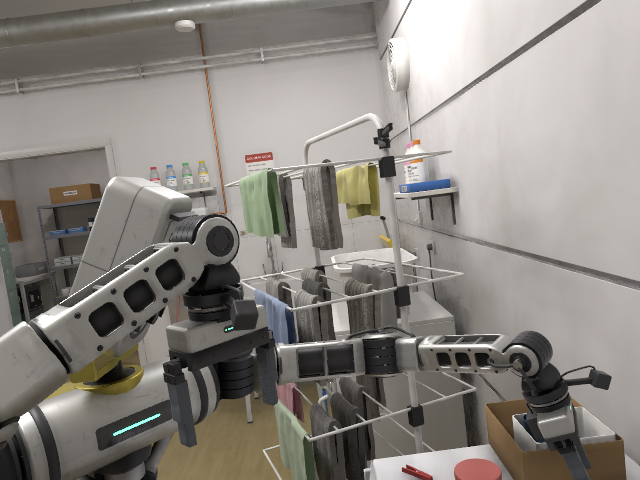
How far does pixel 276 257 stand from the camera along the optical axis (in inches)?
152.79

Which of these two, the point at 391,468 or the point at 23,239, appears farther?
the point at 23,239

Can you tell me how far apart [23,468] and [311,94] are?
3.43 meters

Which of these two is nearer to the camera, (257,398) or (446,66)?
(446,66)

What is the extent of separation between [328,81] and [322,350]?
3134 millimetres

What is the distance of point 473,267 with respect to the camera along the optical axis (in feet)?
6.95

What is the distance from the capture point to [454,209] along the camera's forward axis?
7.497ft

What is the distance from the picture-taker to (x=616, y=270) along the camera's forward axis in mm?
1098

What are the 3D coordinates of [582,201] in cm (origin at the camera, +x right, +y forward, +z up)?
(62.4, 120.0, 9.1)

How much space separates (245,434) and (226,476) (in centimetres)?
48.0

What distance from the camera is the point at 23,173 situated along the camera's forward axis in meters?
7.24

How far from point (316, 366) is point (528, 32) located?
105.9cm

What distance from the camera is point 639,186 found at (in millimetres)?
985

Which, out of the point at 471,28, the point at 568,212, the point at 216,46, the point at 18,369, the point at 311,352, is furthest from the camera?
the point at 216,46

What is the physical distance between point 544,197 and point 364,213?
611mm

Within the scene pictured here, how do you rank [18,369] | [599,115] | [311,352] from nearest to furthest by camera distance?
[18,369] → [311,352] → [599,115]

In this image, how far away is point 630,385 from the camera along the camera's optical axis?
1.10m

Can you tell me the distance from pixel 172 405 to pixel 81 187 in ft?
23.19

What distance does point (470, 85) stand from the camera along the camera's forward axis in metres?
1.91

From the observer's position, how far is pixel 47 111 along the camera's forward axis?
12.339ft

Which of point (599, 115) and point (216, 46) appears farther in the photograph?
point (216, 46)

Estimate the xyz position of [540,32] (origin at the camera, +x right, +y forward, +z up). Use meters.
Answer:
(0.566, 1.296, 0.533)

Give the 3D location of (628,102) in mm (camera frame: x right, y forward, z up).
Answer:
(602, 986, 268)
